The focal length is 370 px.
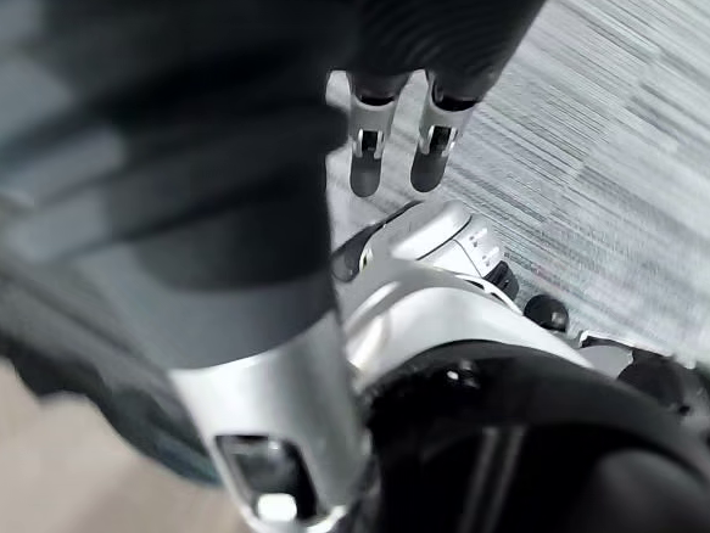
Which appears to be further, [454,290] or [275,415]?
[454,290]

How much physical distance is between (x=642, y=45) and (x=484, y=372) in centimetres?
79.5

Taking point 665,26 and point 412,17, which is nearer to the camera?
point 412,17

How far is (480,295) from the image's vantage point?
0.18 m

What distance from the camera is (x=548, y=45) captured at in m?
0.64

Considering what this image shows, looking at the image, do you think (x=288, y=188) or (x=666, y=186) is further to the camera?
(x=666, y=186)

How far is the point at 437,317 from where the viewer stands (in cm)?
15.6

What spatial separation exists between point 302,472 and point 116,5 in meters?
0.08

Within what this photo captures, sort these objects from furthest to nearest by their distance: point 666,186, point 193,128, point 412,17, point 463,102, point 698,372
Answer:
point 666,186, point 698,372, point 463,102, point 412,17, point 193,128

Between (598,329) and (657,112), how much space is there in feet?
1.22

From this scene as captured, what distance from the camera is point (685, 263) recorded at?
63.5 centimetres

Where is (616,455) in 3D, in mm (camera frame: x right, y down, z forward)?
(57, 41, 82)

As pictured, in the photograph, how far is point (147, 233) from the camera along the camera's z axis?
0.158ft

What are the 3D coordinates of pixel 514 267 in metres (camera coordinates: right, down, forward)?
(0.270, 0.001, 0.639)

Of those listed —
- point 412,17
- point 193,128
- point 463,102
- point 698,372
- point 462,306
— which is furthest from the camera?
point 698,372

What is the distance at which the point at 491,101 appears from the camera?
0.64 metres

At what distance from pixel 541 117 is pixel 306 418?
711mm

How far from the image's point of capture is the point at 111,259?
0.05 m

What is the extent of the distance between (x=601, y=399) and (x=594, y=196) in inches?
25.89

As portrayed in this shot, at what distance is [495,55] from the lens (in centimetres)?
8.8

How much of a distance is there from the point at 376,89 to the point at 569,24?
0.71 meters

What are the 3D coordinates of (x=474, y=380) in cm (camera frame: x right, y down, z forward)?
(3.4, 3.3, 10.7)

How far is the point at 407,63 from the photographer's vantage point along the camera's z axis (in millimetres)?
85
